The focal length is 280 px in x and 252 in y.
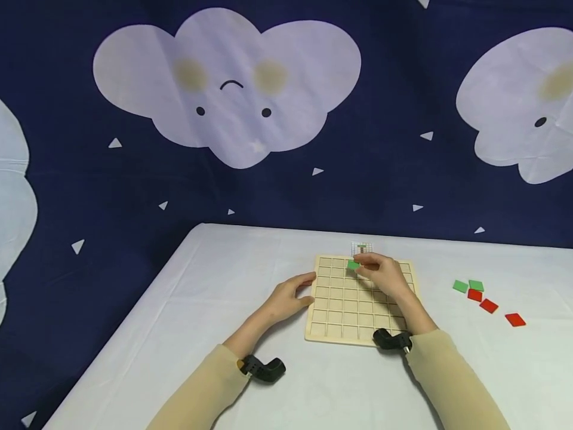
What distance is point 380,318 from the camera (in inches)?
20.22

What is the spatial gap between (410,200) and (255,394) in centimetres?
51.2

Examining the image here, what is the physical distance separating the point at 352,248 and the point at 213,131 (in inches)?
16.69

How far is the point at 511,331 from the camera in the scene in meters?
0.471

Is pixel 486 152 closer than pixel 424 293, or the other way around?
pixel 486 152

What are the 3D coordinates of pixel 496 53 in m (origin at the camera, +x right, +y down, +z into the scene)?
(0.312, -0.266, 0.393)

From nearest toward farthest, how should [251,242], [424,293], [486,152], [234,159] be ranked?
[486,152] → [424,293] → [234,159] → [251,242]

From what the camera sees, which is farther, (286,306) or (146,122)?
(146,122)

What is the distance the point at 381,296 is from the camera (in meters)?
0.553

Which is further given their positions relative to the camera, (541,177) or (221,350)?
(541,177)

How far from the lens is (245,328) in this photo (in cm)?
46.2

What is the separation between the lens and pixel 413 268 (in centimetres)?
60.5

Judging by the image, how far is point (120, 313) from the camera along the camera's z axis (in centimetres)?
55.2

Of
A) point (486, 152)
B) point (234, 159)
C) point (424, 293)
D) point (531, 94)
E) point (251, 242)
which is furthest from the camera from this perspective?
point (251, 242)

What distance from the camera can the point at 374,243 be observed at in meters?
0.679

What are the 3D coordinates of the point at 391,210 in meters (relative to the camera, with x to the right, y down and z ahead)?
(0.251, -0.012, 0.653)

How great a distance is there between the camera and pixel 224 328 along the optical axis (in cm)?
52.6

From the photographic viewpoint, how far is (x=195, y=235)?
74.3 centimetres

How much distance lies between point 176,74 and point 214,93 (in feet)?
0.229

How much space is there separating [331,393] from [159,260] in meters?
0.470

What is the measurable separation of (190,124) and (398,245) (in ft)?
1.822

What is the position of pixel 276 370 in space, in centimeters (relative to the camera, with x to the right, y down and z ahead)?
(-1.4, 26.9, 44.1)

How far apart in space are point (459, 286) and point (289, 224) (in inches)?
16.16
